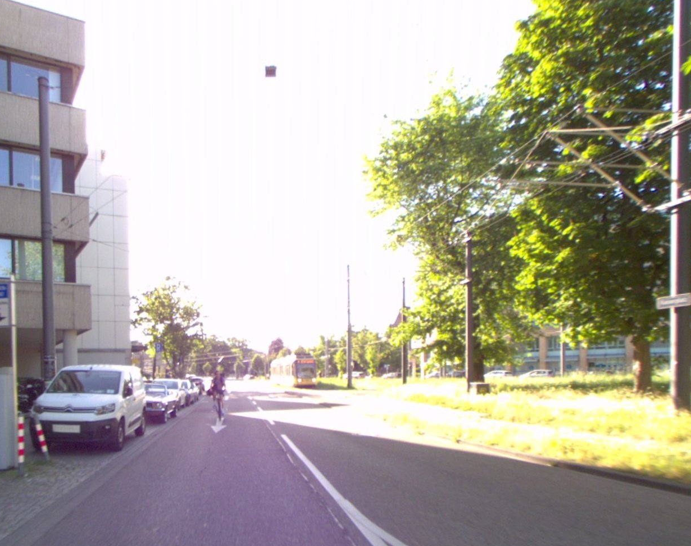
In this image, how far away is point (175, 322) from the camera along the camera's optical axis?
59.5 metres

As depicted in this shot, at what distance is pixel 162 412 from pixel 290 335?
6477 cm

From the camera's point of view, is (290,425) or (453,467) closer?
(453,467)

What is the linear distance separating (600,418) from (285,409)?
12.3 m

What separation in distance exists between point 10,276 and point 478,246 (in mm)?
21201

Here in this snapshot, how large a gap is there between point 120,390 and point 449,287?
859 inches

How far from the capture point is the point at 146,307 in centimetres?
5992

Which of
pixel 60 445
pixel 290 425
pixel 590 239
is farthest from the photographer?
pixel 590 239

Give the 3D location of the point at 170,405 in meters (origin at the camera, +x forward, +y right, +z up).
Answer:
(16.38, -6.03, -4.47)

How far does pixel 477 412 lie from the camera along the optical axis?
19463 millimetres

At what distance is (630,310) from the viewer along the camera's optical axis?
726 inches

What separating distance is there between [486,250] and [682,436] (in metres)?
16.0

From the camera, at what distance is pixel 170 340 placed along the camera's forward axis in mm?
60249

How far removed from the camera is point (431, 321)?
2843cm

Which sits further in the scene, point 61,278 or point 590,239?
point 61,278

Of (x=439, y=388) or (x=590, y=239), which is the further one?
(x=439, y=388)

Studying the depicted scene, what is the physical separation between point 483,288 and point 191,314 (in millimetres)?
38577

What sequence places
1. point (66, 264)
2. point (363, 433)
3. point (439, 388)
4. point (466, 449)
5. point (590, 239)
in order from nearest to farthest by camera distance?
point (466, 449), point (363, 433), point (590, 239), point (66, 264), point (439, 388)

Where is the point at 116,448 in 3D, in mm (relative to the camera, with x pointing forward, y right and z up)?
(9083, -4534, -3409)

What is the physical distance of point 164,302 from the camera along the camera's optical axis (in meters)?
53.2

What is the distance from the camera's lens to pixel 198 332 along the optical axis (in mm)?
57630

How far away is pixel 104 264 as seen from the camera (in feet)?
117

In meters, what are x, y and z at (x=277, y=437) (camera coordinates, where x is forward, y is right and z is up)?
(12.58, -1.74, -4.20)
